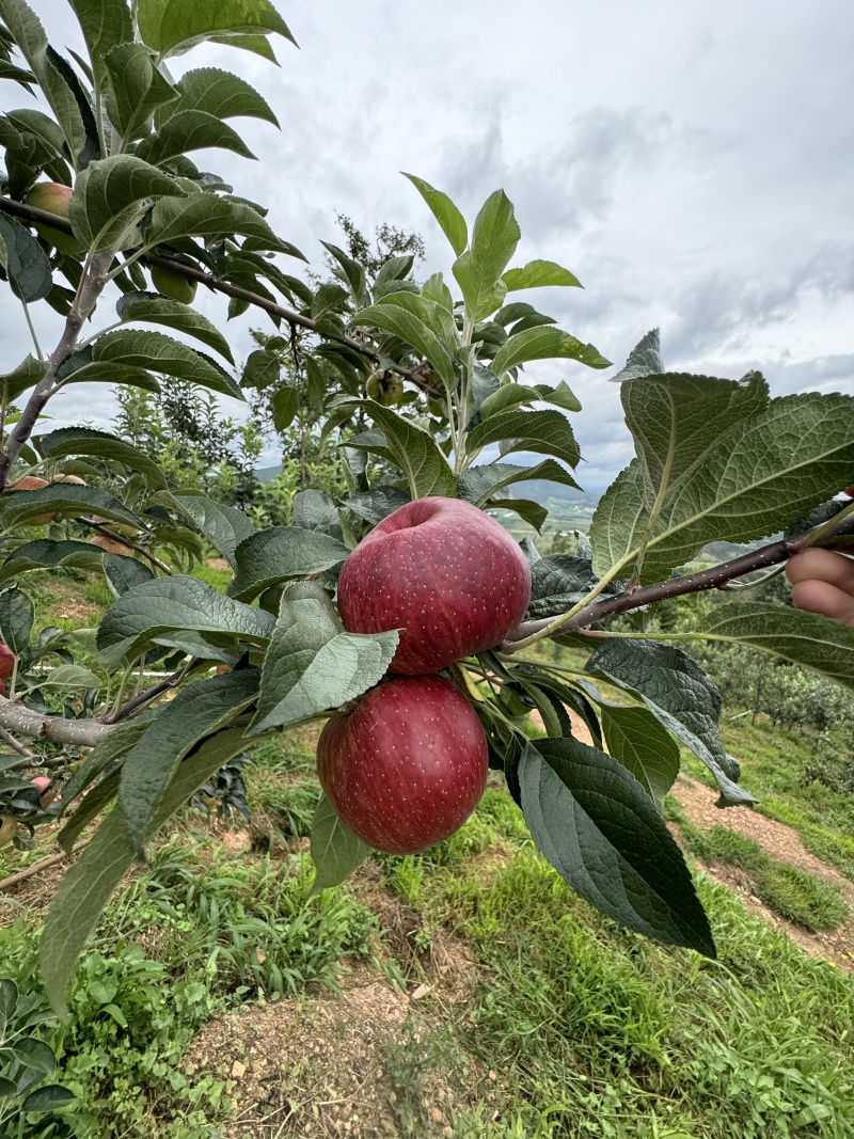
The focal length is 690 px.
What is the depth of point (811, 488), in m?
0.255
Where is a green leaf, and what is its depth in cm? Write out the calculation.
Position in the image: (112, 867)
Opposite edges: (41, 974), (231, 728)
Size in pixels = sqrt((231 - 41)**2 + (974 - 728)**2) = 311 px
Actual size ~ 10.9 cm
Distance = focal length * actual size / size in pixels = 690 * 10.9 / 311 = 24.2 cm
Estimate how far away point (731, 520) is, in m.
0.274
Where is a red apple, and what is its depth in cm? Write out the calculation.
Position in the image: (437, 582)
Opposite edges: (338, 598), (530, 568)
Size in pixels = sqrt((530 - 338)**2 + (598 - 568)**2) = 194 px
Actual size ~ 8.0 cm
Distance = focal length * actual size / size in pixels = 690 * 8.0 / 194 = 28.5 cm
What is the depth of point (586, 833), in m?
0.264
